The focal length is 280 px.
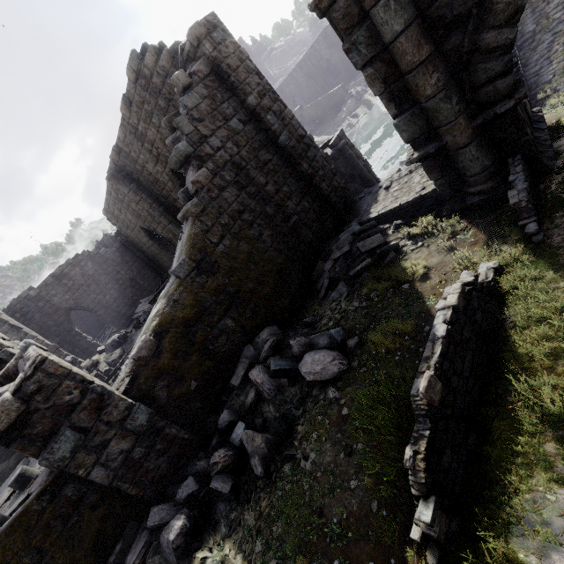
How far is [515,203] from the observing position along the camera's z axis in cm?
483

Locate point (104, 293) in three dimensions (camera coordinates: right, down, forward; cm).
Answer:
(-1433, 96, 2275)

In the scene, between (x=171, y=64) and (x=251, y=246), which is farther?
(x=171, y=64)

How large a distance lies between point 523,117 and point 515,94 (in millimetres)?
984

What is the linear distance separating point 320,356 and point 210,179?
5.56m

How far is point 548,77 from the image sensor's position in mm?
11078

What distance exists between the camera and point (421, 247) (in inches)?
278

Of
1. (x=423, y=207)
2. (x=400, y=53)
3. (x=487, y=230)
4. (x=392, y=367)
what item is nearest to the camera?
(x=392, y=367)

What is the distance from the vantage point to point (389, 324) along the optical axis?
5.53m

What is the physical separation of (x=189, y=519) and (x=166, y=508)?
66 centimetres

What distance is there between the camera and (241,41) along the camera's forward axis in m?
70.6

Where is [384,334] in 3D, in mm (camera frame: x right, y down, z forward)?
(1945, 994, 5344)

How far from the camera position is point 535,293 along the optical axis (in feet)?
12.6

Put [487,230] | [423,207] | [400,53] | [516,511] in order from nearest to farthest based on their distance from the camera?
[516,511]
[400,53]
[487,230]
[423,207]

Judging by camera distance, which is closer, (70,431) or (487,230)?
(70,431)

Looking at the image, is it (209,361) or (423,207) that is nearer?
(209,361)

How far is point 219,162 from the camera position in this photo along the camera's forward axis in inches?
319

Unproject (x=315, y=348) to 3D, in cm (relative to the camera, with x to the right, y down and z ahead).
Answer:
(74, 149, 631)

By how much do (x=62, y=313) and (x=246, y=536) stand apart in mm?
22962

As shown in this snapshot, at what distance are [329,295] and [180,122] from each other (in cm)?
618

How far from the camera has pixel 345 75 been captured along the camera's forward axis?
41844mm

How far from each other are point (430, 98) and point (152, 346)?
7.73 meters

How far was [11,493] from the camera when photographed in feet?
31.8
